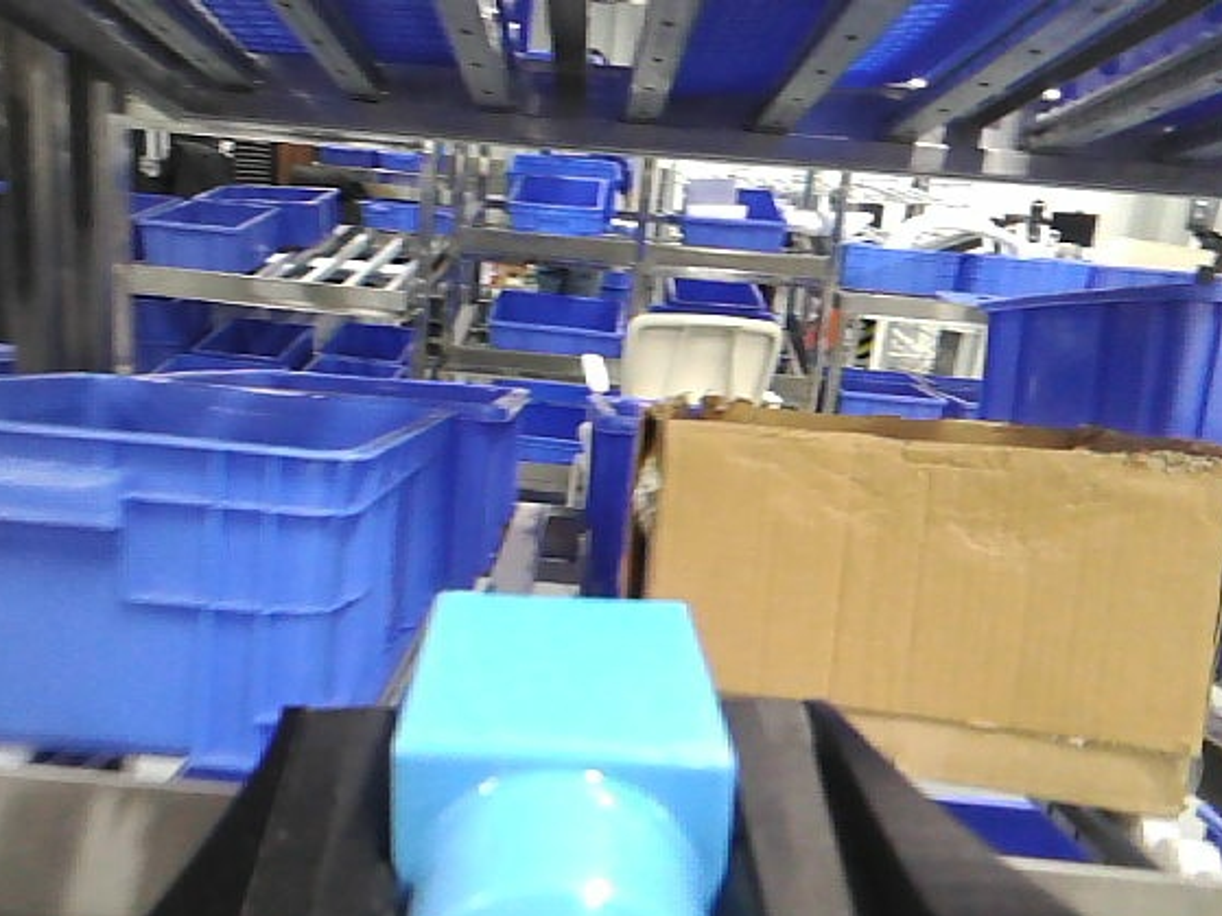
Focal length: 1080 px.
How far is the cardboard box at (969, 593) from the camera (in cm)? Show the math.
Actual size ≈ 29.7 cm
Opposite edges: (648, 537), (1220, 638)
Size in pixels = √((1220 − 648)² + (638 − 537)²) = 581 px
Depth = focal length × actual size / size in pixels = 1080 × 29.7 / 581 = 55.2 cm
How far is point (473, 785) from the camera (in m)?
0.09
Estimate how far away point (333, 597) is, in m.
0.55
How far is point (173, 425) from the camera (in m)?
0.91
